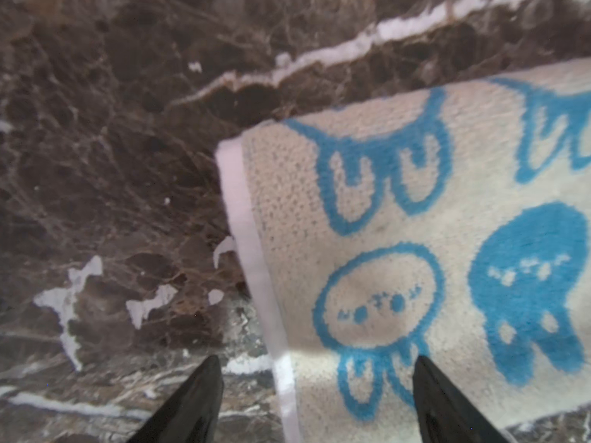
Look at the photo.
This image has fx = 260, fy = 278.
Operator: does the spot at [392, 329] exceed 20 cm in distance from the camera
Answer yes or no.
Robot: no
Operator: Camera-to-spot at [155, 304] range?
Robot: 10.2 cm
Operator: I'd like the distance from the camera to the spot at [110, 365].
Robot: 10.7 cm
Operator: Could you check if the spot at [393, 37] is closer to the camera than 3 cm? Answer yes or no.
Robot: no
